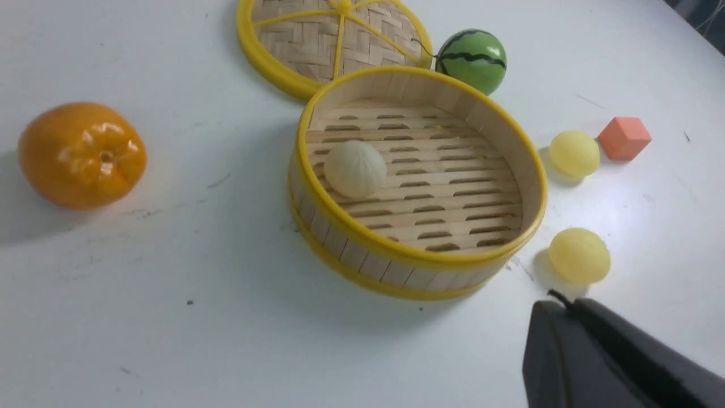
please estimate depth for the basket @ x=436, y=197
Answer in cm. 45.0 centimeters
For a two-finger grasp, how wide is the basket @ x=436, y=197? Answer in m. 0.210 meters
